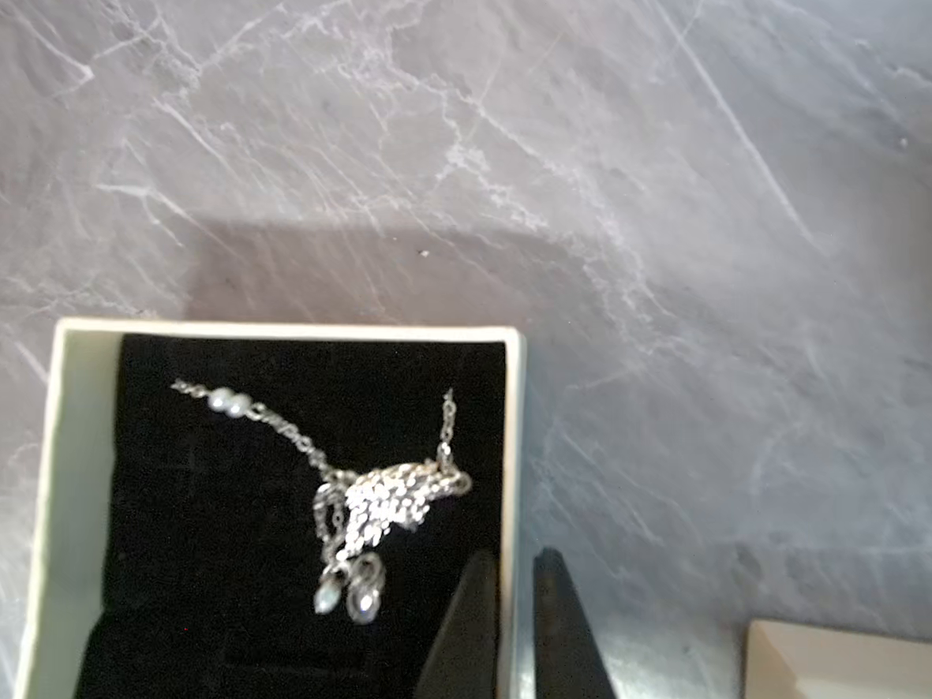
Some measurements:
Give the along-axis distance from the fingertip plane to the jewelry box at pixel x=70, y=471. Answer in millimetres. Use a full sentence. For the fingertips to be even with the jewelry box at pixel x=70, y=471, the arm must advance 13 mm.
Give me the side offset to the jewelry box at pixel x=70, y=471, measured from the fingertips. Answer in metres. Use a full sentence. Seen from the wrist camera, the jewelry box at pixel x=70, y=471 is offset from the fingertips by 0.087 m to the left.
